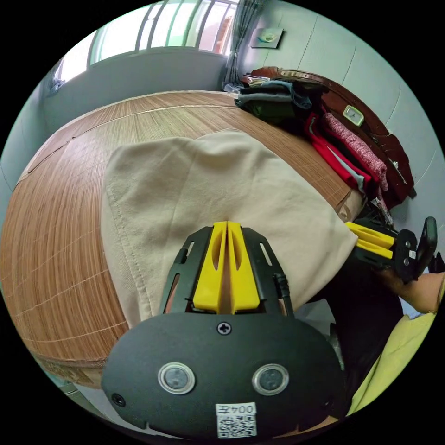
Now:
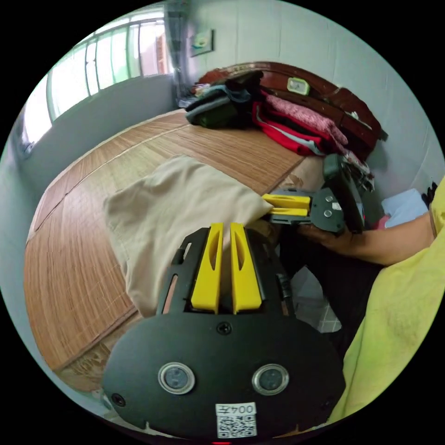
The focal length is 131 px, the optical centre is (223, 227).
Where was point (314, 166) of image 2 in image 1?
[357, 201]
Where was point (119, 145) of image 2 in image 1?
[153, 103]
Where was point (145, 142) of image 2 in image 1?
[186, 107]
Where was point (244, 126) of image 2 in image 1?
[294, 132]
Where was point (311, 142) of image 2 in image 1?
[361, 177]
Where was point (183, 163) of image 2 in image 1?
[251, 142]
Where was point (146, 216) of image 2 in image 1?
[183, 196]
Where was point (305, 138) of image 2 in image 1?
[355, 170]
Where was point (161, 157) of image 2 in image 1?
[205, 126]
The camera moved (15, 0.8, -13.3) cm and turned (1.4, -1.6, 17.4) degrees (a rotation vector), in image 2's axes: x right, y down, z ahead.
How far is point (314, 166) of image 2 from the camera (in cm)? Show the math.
Same point in image 1: (357, 201)
Lens distortion: too large to triangulate
Estimated depth ≈ 60.0 cm
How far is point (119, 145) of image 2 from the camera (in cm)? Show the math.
Same point in image 1: (153, 103)
Lens distortion: too large to triangulate
Estimated depth ≈ 76.0 cm
